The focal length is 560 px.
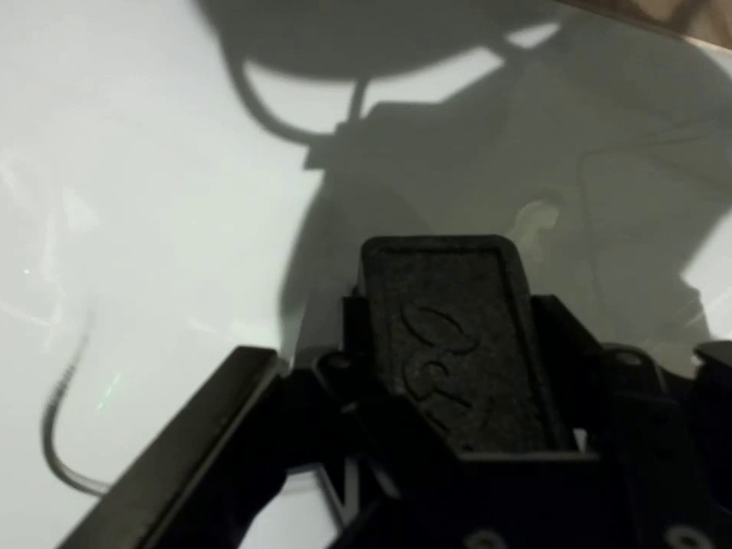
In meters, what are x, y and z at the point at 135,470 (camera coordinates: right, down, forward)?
(-0.037, 0.031, 0.088)

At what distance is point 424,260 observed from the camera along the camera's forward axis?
17.5 cm

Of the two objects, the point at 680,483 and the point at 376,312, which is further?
the point at 376,312

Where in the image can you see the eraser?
(462,343)

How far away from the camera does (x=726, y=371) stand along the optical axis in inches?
4.65

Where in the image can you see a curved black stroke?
(49,426)

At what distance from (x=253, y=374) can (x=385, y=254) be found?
0.07 metres

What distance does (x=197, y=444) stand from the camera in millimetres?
95

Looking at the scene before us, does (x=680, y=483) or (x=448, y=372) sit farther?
(x=448, y=372)

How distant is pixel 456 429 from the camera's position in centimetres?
14.1

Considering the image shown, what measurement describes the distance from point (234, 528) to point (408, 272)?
94 millimetres

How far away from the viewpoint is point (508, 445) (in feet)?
0.45

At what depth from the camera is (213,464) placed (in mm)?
91

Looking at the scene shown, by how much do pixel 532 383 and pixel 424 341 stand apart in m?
0.03

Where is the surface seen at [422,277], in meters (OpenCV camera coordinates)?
(0.017, 0.001, 0.171)

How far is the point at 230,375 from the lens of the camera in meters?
0.12

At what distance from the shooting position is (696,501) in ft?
0.25

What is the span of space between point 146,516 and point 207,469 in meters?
0.01
